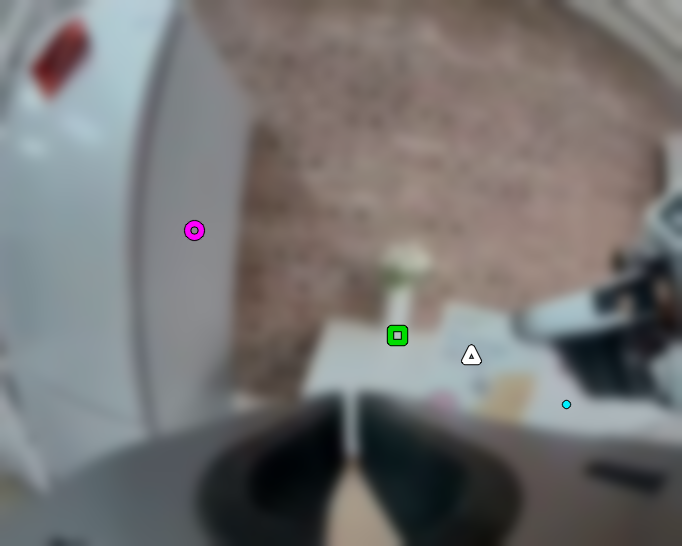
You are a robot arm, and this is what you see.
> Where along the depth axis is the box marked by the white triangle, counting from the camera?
Close to 0.189 metres.
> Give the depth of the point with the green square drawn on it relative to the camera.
It's roughly 0.903 metres from the lens.
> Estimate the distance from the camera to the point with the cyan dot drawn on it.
It's roughly 0.518 metres from the lens.
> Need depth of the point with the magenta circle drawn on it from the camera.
0.602 metres from the camera.
